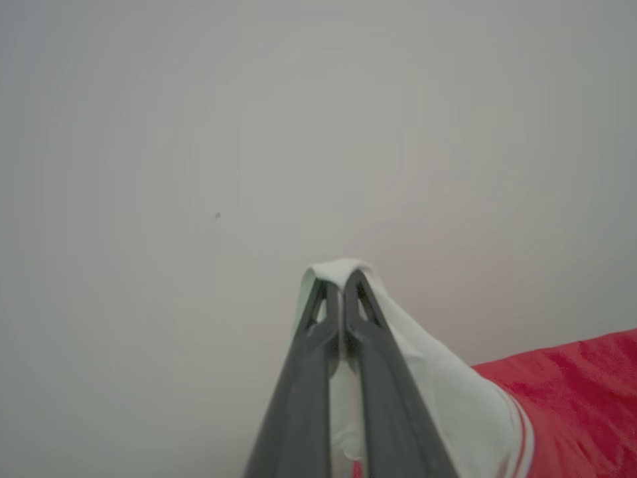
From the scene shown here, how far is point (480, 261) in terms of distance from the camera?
34.9 centimetres

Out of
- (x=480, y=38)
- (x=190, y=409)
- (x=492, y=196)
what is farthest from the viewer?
(x=190, y=409)

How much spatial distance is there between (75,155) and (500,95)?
38.4 cm

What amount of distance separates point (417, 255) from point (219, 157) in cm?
21.2

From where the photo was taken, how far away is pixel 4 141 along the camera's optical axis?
0.974 feet

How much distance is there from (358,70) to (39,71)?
28.1 cm

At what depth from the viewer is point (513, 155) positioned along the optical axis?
0.298m

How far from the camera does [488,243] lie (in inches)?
13.30

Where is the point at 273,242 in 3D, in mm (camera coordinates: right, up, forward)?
(-42, -3, 317)

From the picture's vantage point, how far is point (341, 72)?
269 millimetres

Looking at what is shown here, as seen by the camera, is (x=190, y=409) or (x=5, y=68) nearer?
(x=5, y=68)

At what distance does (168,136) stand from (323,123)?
0.133m

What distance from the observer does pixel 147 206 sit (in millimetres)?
302

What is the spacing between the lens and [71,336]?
0.353 meters

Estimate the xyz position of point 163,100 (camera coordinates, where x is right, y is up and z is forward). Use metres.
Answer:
(-0.131, 0.118, 0.281)

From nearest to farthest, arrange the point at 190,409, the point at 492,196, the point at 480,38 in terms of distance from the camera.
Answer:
the point at 480,38 → the point at 492,196 → the point at 190,409

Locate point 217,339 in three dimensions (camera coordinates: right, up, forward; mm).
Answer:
(-110, -110, 368)

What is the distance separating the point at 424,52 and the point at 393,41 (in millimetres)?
29

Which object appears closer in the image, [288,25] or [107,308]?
[288,25]

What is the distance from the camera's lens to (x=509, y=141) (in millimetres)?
293

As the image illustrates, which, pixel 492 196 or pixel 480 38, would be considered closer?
pixel 480 38

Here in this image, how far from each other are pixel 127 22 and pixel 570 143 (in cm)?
42.8

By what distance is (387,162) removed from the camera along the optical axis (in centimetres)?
29.6
